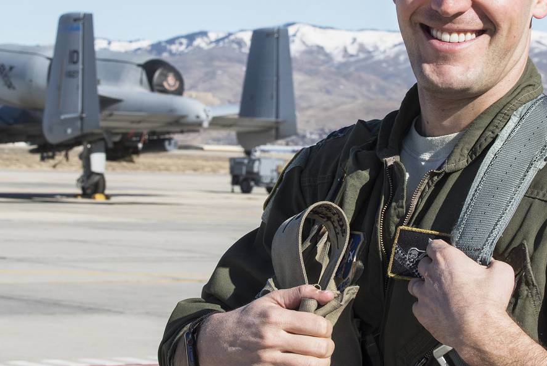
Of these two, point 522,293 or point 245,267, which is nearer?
point 522,293

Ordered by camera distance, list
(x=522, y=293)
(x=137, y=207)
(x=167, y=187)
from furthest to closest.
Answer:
(x=167, y=187) → (x=137, y=207) → (x=522, y=293)

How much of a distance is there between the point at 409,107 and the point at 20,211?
24863 mm

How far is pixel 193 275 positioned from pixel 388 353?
12914 mm

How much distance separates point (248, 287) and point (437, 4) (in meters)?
0.74

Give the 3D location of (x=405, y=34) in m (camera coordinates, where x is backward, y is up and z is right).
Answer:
(-2.47, 0.31, 0.28)

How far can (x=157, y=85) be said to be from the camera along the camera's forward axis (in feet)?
104

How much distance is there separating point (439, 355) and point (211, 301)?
2.05 feet

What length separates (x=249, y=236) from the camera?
2.75 metres

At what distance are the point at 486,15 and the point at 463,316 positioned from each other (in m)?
0.68

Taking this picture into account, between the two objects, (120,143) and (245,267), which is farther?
(120,143)

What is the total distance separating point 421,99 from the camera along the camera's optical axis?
8.32 ft

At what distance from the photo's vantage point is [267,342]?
86.3 inches

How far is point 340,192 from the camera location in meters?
2.47

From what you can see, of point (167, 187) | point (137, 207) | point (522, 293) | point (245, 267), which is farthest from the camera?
point (167, 187)

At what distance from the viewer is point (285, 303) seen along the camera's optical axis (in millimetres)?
2239

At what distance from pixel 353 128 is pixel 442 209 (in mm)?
535

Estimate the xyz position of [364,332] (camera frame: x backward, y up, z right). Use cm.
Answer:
(-242, -30, 18)

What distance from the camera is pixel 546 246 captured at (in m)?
2.15

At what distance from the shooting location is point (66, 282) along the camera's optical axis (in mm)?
14051

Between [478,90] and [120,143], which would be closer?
[478,90]

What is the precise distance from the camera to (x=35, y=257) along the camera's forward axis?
55.3ft

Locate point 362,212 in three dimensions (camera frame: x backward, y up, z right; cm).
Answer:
(-250, -6, 19)
